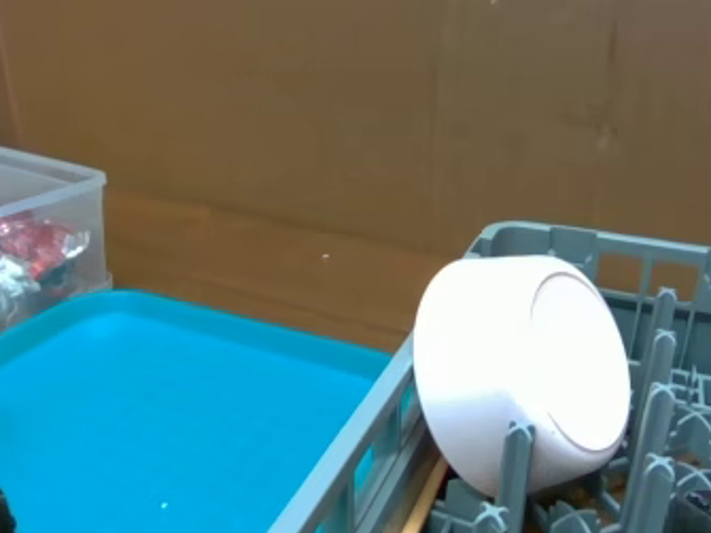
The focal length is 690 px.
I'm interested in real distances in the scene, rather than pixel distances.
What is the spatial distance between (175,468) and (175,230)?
0.402m

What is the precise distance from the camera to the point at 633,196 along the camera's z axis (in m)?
0.584

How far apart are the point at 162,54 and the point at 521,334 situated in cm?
62.8

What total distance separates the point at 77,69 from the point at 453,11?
0.502m

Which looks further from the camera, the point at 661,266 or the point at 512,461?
the point at 661,266

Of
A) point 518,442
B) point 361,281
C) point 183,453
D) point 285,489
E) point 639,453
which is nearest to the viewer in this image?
point 518,442

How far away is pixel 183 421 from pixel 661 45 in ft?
1.467

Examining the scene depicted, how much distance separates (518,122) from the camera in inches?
23.91

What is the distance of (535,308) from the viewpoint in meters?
0.297

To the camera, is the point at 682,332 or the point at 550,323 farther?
the point at 682,332

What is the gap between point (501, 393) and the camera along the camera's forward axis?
28.6cm

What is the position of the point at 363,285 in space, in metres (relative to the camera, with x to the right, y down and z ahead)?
(0.007, 0.017, 0.615)

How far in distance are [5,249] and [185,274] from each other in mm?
176

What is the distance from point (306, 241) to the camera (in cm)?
71.3

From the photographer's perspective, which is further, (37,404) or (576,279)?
(37,404)

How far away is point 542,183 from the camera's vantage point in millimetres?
616

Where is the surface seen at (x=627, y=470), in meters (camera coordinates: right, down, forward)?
(0.148, 0.111, 0.376)

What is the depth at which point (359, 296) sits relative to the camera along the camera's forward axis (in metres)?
0.597

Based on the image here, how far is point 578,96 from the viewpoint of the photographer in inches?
22.69

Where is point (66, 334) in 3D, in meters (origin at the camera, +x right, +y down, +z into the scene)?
(-0.221, 0.052, 0.521)

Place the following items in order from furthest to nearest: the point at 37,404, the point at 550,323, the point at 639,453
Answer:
the point at 37,404 → the point at 639,453 → the point at 550,323

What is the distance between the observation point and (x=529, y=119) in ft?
1.974

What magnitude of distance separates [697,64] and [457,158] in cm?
21.0
